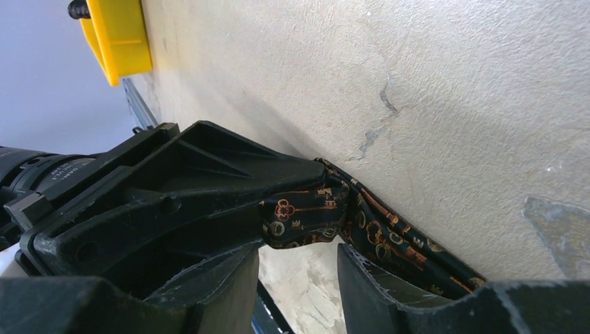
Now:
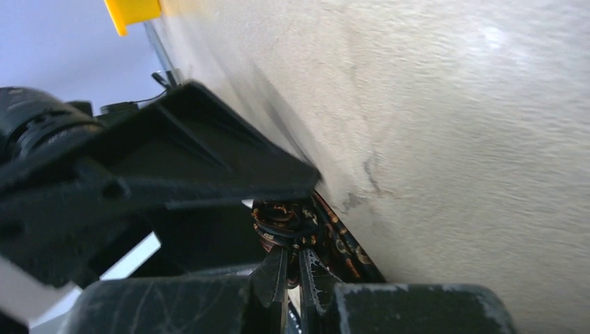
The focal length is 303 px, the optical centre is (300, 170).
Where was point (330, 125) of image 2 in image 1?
[346, 77]
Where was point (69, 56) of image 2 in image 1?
[45, 116]
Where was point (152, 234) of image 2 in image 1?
hidden
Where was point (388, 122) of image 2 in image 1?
[402, 42]
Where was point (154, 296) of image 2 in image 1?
on the gripper
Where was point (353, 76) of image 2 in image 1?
[369, 21]
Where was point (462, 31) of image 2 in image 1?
out of view
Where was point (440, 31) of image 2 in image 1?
out of view
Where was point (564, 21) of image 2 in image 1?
out of view
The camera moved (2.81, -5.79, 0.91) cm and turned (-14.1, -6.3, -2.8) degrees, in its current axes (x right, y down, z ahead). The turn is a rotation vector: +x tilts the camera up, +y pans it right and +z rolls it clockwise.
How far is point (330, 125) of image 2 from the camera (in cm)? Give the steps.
In image 1: (346, 77)
Lens distortion: small
Without the rotation = (346, 77) rotated by (14.1, 6.3, 2.8) degrees = (396, -13)
Disparity in y = -13 − 125 = -138 px
Pixels from centre = -13 − 170 = -183 px
Depth = (focal length × move down − pixels from centre × move ahead) ÷ disparity = (303 × (-5.79) − (-183) × 0.91) ÷ (-138) = (-1754.37 − (-166.53)) ÷ (-138) = -1587.84 ÷ (-138) = 11.5 cm
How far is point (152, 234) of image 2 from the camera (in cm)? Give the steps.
In image 1: hidden, so can't triangulate
Estimated depth ≈ 18.1 cm
